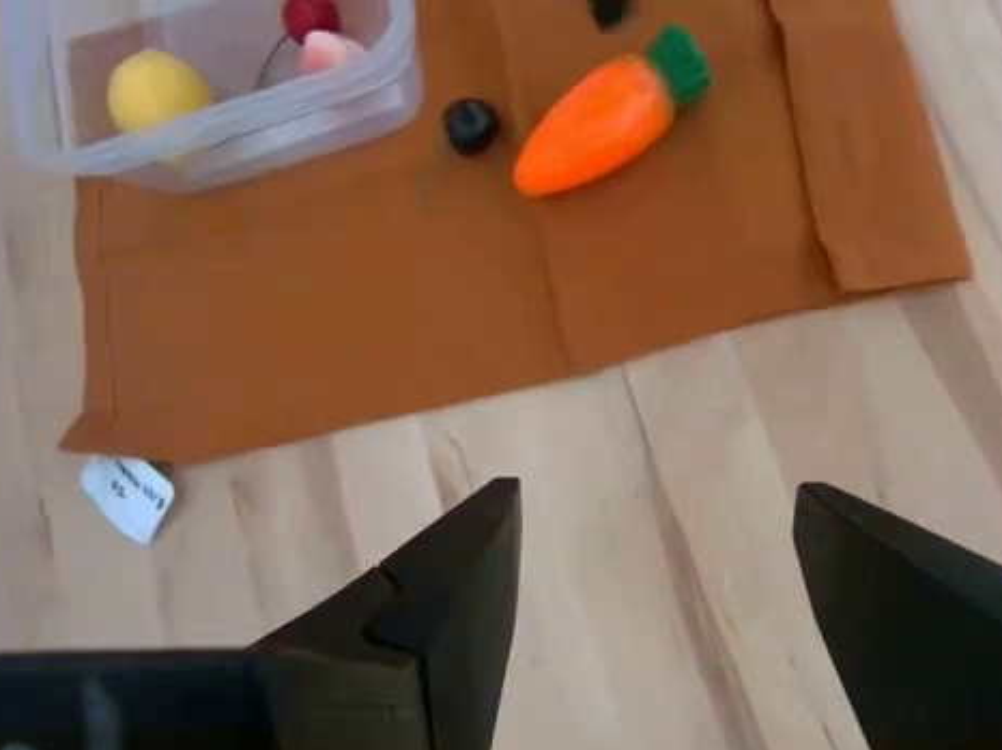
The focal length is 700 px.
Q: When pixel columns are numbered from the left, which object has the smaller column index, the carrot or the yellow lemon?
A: the yellow lemon
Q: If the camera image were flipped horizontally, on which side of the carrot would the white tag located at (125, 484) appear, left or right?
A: right
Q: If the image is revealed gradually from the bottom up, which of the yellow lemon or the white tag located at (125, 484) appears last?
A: the yellow lemon
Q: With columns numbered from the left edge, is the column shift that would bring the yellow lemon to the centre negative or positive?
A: positive
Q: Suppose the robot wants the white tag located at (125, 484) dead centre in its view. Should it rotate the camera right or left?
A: left
